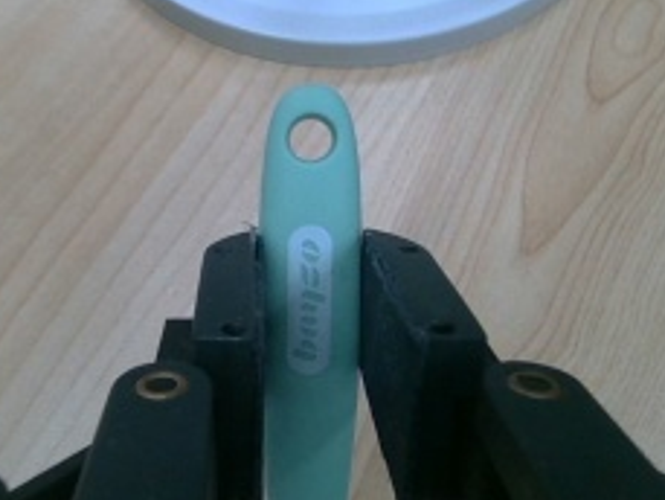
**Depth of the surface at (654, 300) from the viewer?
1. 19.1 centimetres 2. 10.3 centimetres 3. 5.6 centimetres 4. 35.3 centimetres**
1

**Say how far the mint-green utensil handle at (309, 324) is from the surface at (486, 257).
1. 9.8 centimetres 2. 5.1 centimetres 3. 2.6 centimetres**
1

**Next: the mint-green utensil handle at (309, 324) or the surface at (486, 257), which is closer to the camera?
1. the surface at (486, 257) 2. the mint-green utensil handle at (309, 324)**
2

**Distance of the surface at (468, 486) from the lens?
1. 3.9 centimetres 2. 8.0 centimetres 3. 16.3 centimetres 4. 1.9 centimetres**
2

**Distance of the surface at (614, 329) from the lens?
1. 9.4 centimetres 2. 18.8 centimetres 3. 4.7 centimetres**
2

